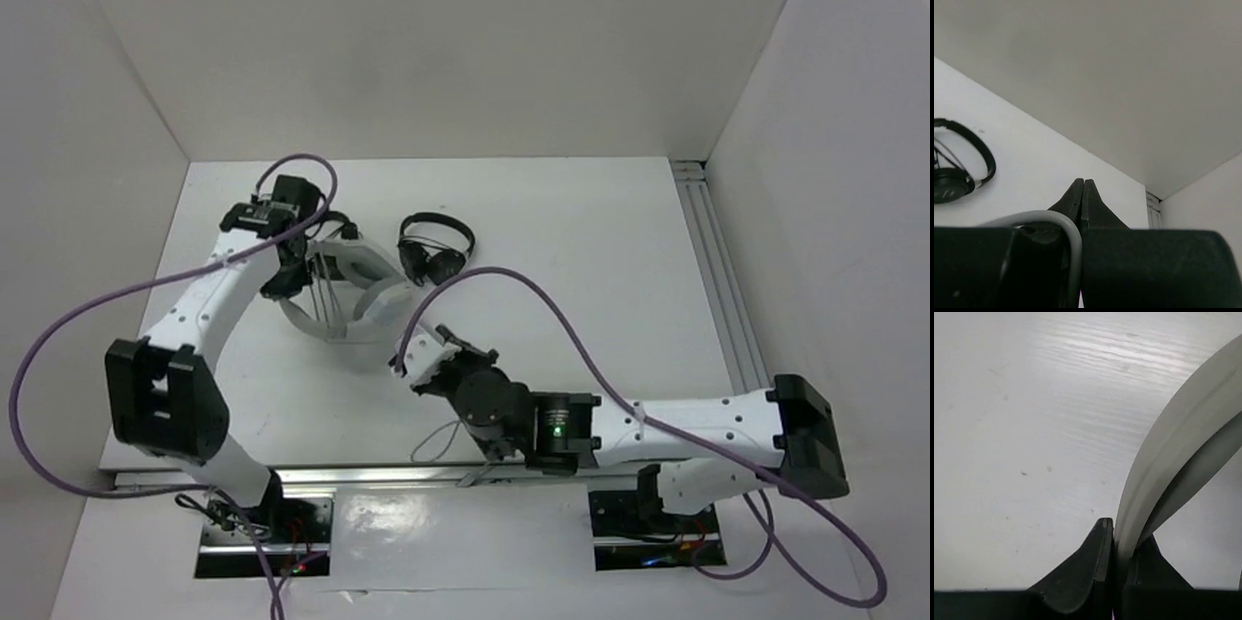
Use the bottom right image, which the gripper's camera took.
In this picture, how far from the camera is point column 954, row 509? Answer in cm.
38.4 cm, roughly.
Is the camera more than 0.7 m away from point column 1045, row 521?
no
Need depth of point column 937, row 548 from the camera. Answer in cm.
Close to 40.3 cm.
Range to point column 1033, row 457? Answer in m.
It's roughly 0.342 m from the lens.
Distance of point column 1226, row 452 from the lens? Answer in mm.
110 mm from the camera.
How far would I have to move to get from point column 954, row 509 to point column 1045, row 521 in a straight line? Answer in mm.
I get 97 mm.
